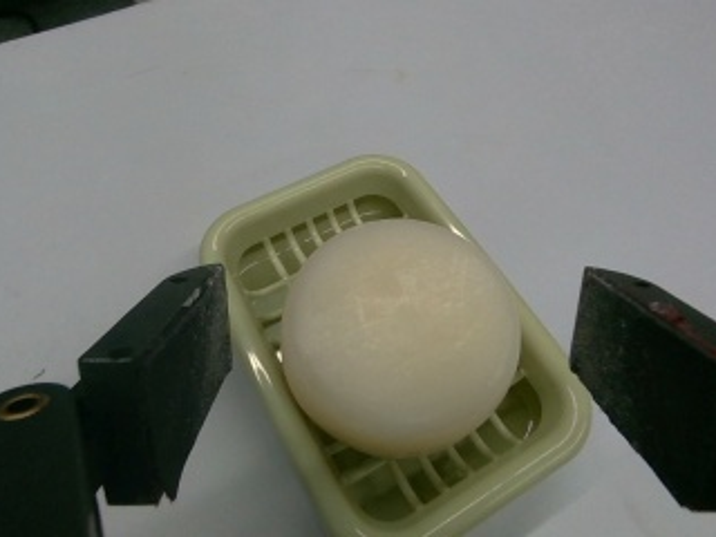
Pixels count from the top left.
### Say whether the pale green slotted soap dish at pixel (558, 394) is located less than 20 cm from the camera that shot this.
Yes.

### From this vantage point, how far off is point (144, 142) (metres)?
The depth is 0.219 m.

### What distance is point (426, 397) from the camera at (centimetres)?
12.0 cm.

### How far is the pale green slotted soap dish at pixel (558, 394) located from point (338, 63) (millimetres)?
It comes to 190 mm.

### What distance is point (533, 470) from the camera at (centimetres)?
About 12.9 cm.

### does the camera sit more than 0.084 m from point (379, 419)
Yes.

